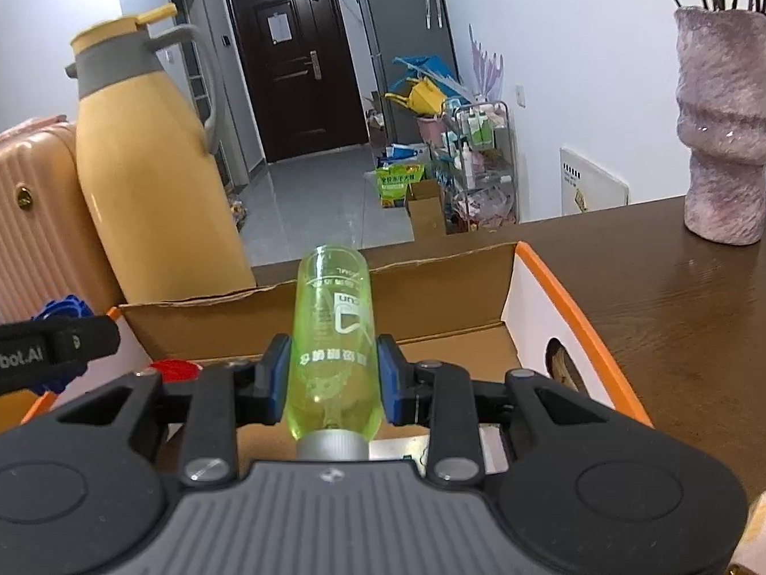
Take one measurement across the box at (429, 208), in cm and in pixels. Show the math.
True size ~ 17.0 cm
Opposite edges: (408, 212), (442, 206)
Size in the image = sqrt((442 - 408)**2 + (212 - 206)**2) = 35 px
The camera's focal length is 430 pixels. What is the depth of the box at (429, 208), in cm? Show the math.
Depth = focal length * true size / size in the image = 430 * 17.0 / 35 = 208.9 cm
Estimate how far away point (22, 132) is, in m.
0.406
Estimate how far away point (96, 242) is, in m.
0.394
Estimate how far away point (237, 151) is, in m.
3.940
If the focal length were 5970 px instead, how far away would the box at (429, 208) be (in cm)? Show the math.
Depth = focal length * true size / size in the image = 5970 * 17.0 / 35 = 2899.7 cm
